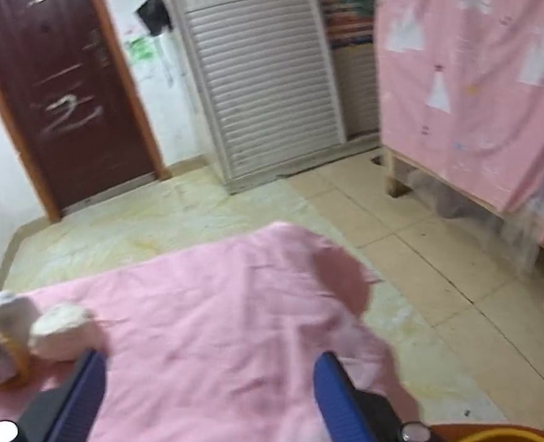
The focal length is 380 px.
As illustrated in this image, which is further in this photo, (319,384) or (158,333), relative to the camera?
(158,333)

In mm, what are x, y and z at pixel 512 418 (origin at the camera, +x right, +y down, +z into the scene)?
(675, 489, 776)

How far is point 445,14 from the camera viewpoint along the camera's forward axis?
1119 mm

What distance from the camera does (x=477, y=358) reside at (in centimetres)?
97.3

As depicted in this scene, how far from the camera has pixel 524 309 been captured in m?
1.071

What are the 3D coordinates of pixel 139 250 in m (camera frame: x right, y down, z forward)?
(-0.657, 0.142, 1.822)

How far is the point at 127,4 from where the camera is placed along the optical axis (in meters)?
1.986

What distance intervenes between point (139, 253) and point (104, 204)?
0.850m

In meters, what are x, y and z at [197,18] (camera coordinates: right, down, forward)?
(-0.319, -1.000, 1.663)

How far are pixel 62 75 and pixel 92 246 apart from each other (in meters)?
1.152

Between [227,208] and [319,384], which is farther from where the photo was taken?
[227,208]

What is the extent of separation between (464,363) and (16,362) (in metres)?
1.113

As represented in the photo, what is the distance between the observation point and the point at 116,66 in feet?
7.071

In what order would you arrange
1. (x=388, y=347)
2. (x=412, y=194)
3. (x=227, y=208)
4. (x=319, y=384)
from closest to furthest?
(x=319, y=384), (x=388, y=347), (x=412, y=194), (x=227, y=208)

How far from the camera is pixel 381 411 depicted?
84mm

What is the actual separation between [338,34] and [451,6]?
990mm

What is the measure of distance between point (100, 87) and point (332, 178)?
1.553m

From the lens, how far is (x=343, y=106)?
2.182m

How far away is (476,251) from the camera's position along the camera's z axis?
53.69 inches

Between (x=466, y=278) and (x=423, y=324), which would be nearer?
(x=423, y=324)

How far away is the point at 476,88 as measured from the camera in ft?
3.644

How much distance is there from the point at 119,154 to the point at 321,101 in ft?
4.486

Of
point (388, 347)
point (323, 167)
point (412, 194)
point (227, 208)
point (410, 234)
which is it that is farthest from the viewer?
point (323, 167)
